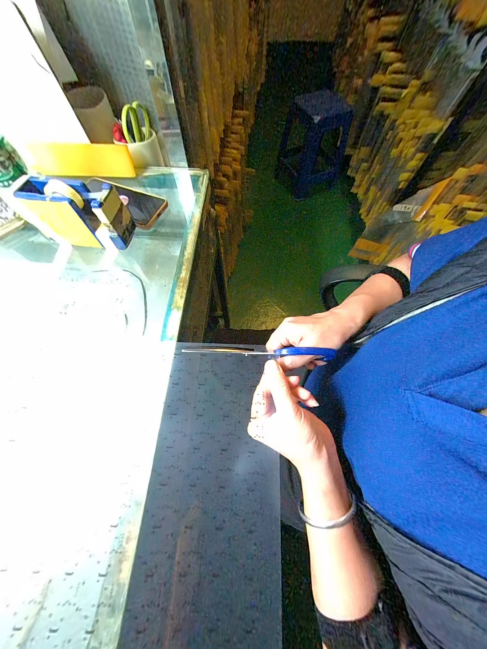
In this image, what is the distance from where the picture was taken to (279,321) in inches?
47.32

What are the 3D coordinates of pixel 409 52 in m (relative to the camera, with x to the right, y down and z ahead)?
(0.952, -1.561, 1.206)

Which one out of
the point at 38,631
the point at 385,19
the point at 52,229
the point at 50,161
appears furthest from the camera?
the point at 385,19

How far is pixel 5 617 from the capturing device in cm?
17.6

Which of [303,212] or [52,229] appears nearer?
[52,229]

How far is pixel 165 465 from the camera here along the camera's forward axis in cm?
22.3

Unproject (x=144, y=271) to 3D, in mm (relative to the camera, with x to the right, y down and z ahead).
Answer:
(-248, -133, 530)

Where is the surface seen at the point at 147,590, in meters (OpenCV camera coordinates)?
(-0.085, 0.236, 0.186)

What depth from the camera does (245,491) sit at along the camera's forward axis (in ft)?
0.694

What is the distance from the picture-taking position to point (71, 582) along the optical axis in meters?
0.185

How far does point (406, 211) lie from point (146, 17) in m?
0.910

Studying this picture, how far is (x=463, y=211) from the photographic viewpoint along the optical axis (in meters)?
0.630

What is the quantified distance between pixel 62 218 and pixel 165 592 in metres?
0.443

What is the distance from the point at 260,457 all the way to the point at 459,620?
14.9 centimetres

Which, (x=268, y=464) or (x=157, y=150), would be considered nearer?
(x=268, y=464)

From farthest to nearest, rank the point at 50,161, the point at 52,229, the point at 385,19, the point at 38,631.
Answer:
the point at 385,19, the point at 50,161, the point at 52,229, the point at 38,631

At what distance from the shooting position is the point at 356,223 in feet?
4.418

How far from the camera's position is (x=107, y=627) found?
177 mm

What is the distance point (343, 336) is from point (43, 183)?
0.456m

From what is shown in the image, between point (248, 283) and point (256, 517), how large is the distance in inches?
44.68

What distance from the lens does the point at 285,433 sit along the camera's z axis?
0.218 metres

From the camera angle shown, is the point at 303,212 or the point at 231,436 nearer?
the point at 231,436

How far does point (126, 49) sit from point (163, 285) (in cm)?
40.9
